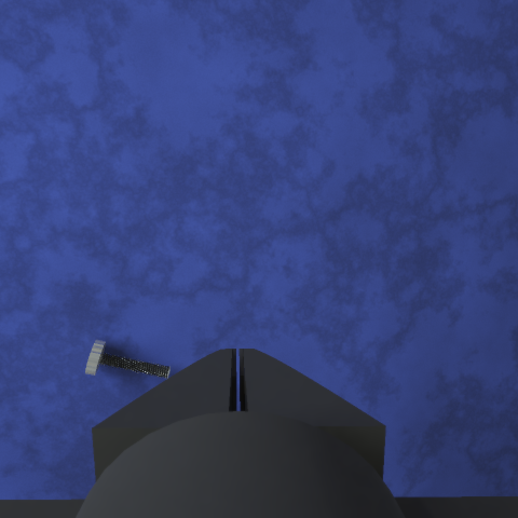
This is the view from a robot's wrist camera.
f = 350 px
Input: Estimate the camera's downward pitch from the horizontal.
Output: Around 75 deg.
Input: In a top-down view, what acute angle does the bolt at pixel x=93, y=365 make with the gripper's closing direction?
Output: Around 18 deg.
